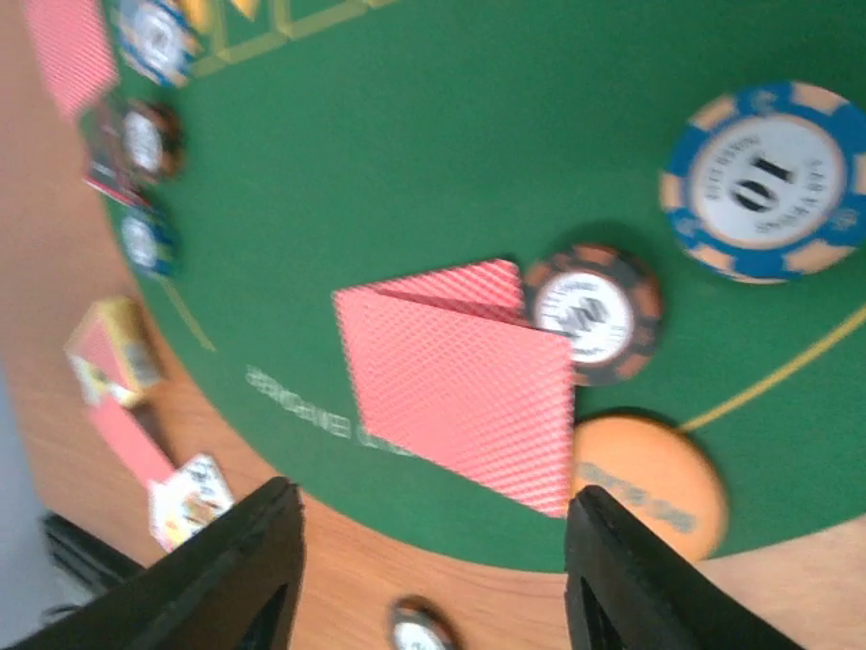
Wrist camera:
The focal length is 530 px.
Input: The orange disc at pixel <647, 488> sits on which side of the fingers, left or right?
Output: My answer: right.
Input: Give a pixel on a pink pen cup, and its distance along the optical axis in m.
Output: This photo doesn't show any pink pen cup.
Input: In which lateral direction, left or right, does the blue chip at pixel <765, 183> sit relative to the gripper?
Output: The answer is right.
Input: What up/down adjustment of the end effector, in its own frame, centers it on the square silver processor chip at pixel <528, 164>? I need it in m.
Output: I don't see the square silver processor chip anywhere in the frame.
